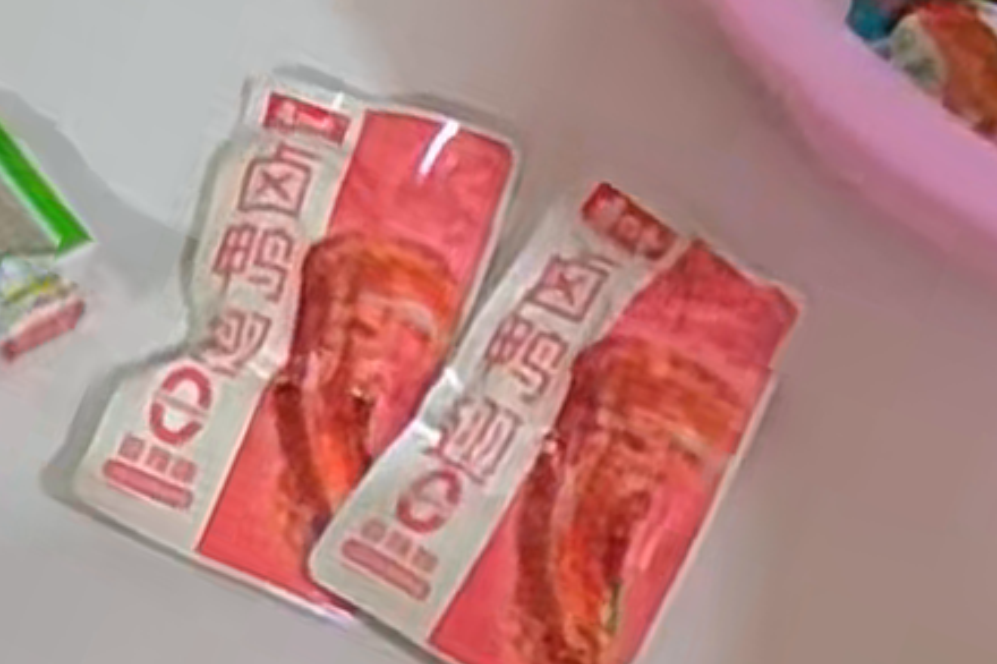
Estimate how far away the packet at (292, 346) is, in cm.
44.2
